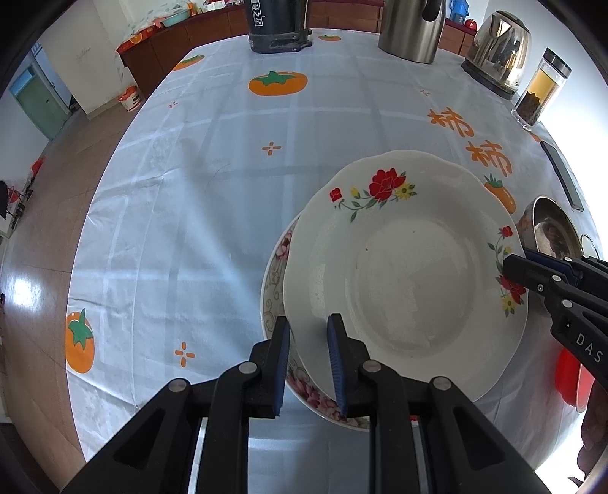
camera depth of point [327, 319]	13 cm
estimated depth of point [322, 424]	15 cm
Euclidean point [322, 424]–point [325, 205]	16 cm
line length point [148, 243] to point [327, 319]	20 cm
